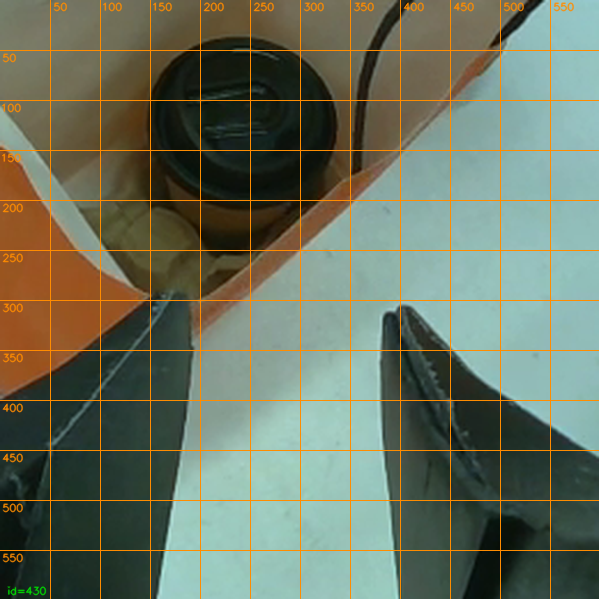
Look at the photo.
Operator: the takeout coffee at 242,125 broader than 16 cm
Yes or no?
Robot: no
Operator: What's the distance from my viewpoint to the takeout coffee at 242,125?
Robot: 41 cm
